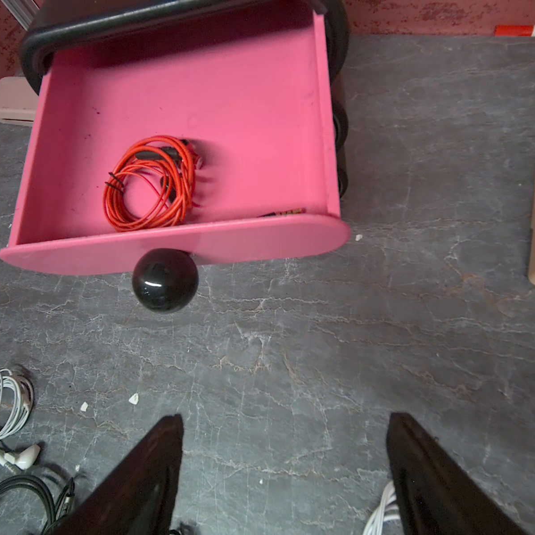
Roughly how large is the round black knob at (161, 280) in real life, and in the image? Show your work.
Physical span ≈ 2.9 cm
Edge pixels: (132, 277), (197, 284)
Apparent span = √((197 - 132)² + (284 - 277)²) = 65 px
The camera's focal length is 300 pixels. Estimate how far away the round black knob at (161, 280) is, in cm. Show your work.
Depth = focal length × physical span / apparent span = 300 × 2.9 / 65 = 13.4 cm
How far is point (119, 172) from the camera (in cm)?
18.1
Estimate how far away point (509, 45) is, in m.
0.340
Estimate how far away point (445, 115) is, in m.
0.319
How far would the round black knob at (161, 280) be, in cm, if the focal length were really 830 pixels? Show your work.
Depth = focal length × physical span / apparent span = 830 × 2.9 / 65 = 37.0 cm
